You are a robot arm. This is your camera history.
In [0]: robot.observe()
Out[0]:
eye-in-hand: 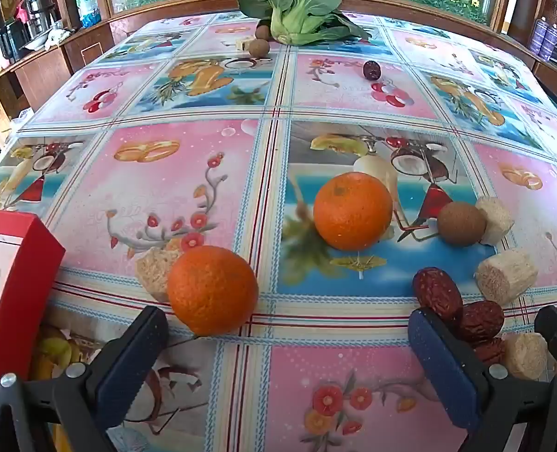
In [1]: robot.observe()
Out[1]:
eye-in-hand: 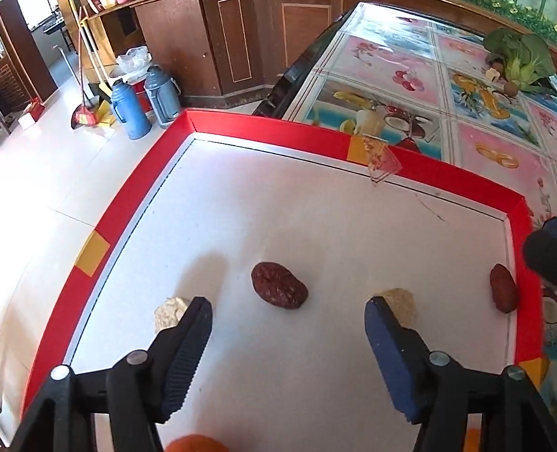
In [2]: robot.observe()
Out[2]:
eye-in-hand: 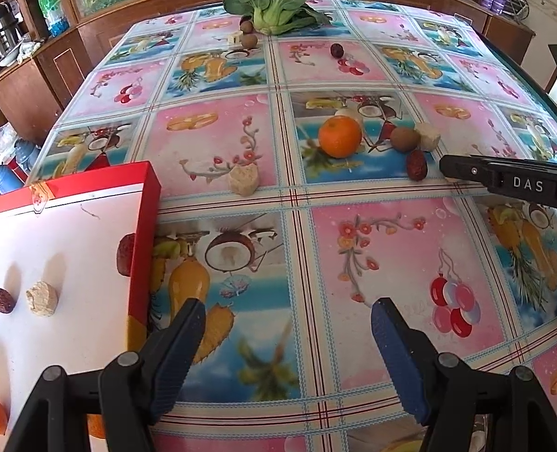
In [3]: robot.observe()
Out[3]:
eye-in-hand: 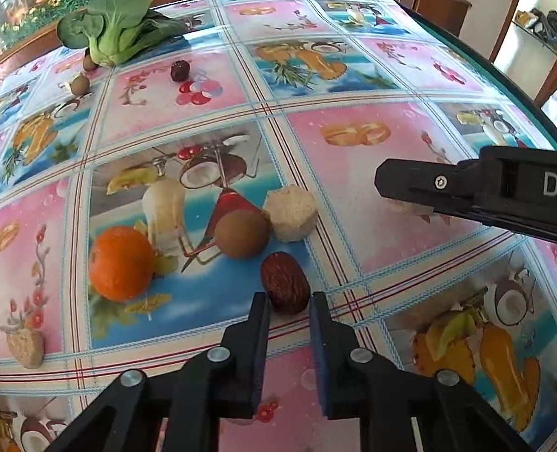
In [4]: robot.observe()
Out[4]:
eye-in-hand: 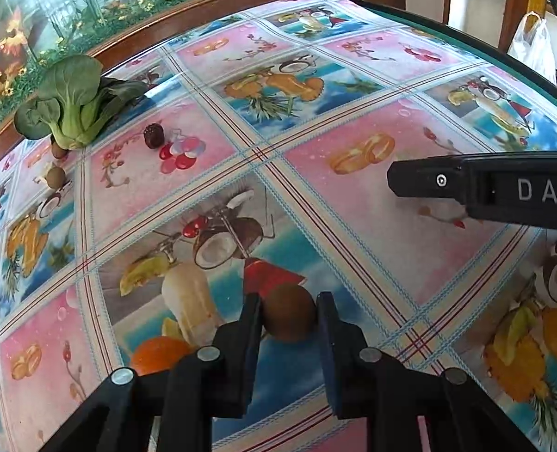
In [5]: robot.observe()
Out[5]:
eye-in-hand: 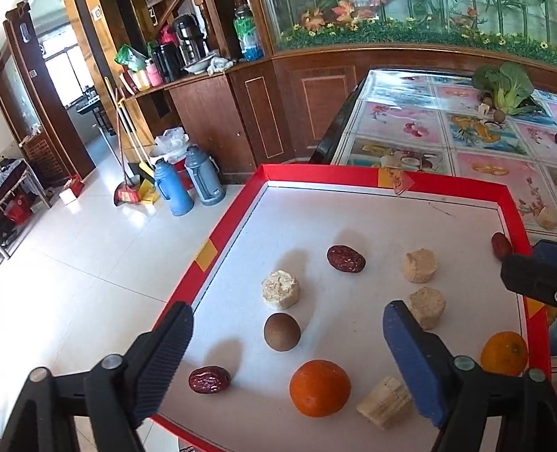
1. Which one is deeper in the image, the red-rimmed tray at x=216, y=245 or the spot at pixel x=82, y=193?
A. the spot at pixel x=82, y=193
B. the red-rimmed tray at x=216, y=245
A
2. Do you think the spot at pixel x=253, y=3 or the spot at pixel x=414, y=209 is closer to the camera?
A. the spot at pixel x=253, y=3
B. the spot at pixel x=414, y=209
B
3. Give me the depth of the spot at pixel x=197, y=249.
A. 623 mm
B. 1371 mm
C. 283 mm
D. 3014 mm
B
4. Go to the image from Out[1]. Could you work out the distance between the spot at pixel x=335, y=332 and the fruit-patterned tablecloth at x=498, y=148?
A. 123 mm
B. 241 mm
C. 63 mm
B
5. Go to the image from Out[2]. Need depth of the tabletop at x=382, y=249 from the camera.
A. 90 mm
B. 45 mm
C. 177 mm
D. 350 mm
C
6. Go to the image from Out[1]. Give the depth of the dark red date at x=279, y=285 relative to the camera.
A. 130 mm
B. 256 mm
A
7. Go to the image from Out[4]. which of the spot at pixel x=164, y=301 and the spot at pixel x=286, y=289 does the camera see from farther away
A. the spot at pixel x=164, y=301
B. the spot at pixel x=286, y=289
A
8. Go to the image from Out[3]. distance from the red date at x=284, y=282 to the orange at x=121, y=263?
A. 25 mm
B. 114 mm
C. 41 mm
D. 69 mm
D
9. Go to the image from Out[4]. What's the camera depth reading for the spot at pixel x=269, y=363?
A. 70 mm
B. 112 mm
B
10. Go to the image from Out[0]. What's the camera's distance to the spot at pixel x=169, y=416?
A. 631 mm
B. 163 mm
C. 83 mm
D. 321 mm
C
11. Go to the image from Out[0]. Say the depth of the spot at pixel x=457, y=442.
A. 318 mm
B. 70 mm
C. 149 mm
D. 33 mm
B
